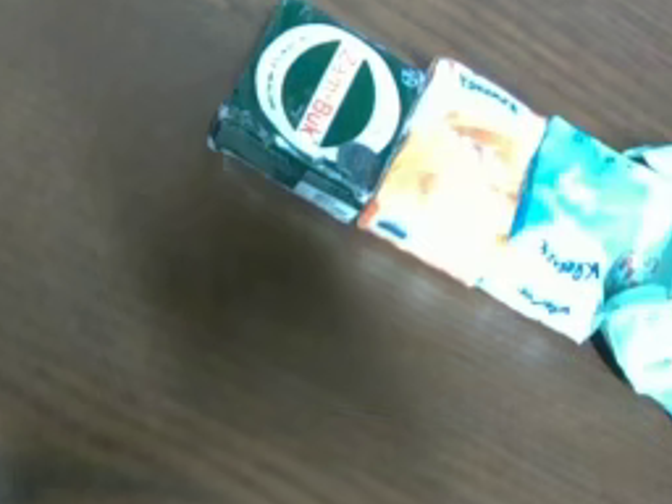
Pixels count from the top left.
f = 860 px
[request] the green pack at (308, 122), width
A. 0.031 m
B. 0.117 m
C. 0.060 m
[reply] C
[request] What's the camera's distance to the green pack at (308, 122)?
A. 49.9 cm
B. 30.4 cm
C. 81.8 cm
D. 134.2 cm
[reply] B
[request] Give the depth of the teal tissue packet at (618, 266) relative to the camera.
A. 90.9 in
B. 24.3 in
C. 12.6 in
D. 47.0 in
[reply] C
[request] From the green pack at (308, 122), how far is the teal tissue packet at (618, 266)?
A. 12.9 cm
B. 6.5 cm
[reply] A
